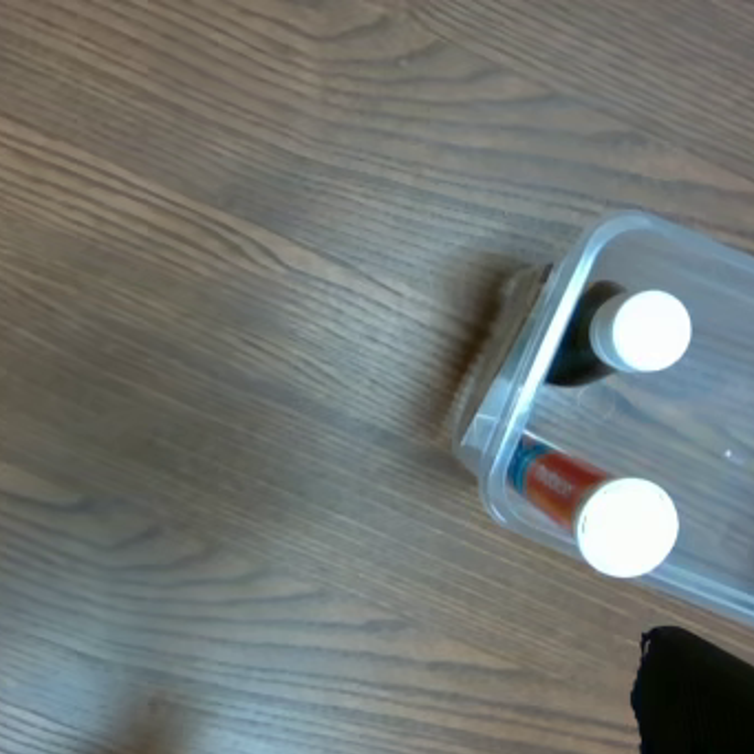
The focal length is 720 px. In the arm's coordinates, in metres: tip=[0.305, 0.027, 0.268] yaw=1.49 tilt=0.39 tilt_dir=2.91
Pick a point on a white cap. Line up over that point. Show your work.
White cap: at (638, 331)
Where the gripper would land: (256, 423)
Offset right in the image ≈ 0.136 m
Offset up in the image ≈ 0.047 m
Image right, in the arm's axes = (cos(yaw), sin(yaw)) = (cos(1.49), sin(1.49)) = (0.081, 0.997)
Image up, in the arm's axes = (-sin(yaw), cos(yaw)) = (-0.997, 0.081)
Move = offset right × image right + offset up × image up = 0.136 × (0.081, 0.997) + 0.047 × (-0.997, 0.081) = (-0.036, 0.139) m
New position = tip + move = (0.305, 0.027) + (-0.036, 0.139) = (0.269, 0.166) m
Length of the move = √((-0.036)² + 0.139²) = 0.144 m
Lined up to begin with (within 0.02 m)? 0.144 ≥ 0.02, so no
